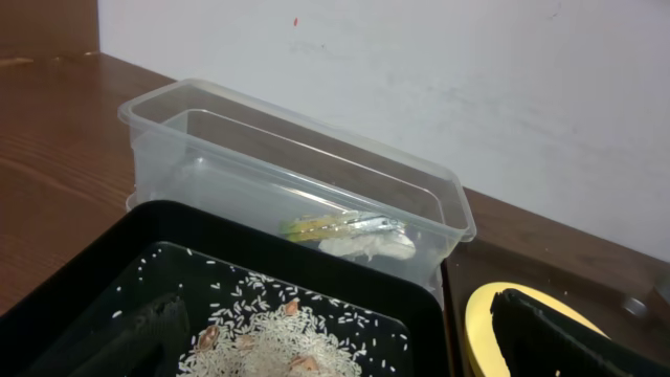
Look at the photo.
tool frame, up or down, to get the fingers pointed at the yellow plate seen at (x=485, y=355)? Down.
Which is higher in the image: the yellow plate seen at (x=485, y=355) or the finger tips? The finger tips.
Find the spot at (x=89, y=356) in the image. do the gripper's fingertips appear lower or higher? Higher.
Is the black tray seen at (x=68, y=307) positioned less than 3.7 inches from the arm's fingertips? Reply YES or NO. NO.
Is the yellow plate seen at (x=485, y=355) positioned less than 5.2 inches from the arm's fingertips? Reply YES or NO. NO.
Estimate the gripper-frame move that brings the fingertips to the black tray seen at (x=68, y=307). 6.7 inches to the left, 3.5 inches down, 3.5 inches forward.
